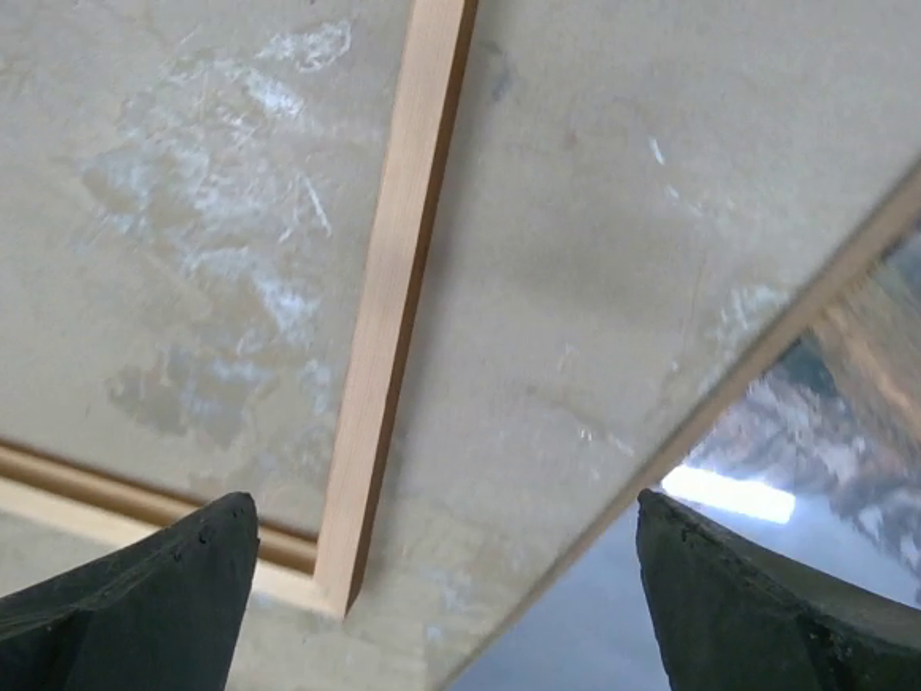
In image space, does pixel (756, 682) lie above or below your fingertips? below
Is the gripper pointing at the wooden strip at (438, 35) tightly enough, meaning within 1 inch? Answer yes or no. no
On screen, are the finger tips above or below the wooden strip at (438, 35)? below
